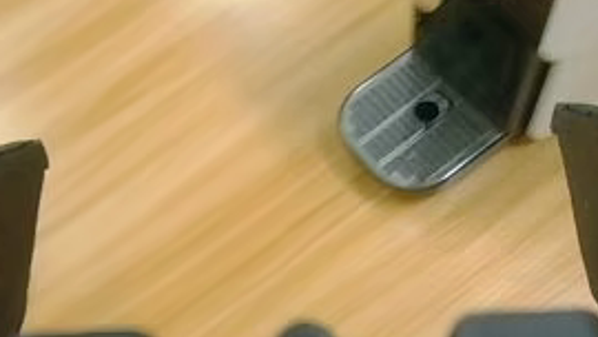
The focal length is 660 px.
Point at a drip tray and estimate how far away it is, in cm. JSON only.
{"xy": [408, 125], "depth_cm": 40.0}
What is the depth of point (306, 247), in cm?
40.4
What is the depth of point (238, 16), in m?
0.483
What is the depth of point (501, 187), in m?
0.403
